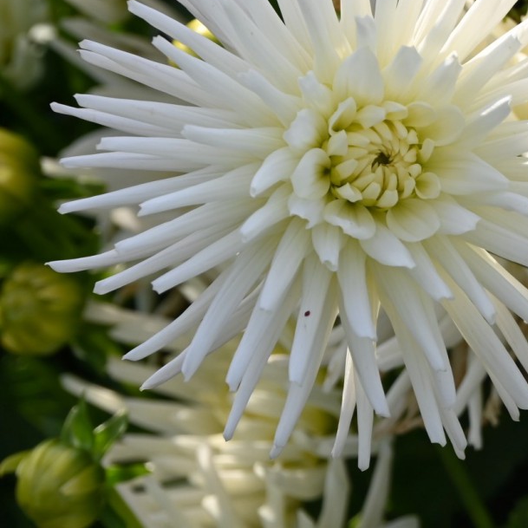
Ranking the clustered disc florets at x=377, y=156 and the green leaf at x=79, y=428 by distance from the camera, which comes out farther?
green leaf
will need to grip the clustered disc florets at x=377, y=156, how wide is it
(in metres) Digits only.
0.026
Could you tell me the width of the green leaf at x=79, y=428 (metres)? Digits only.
0.008
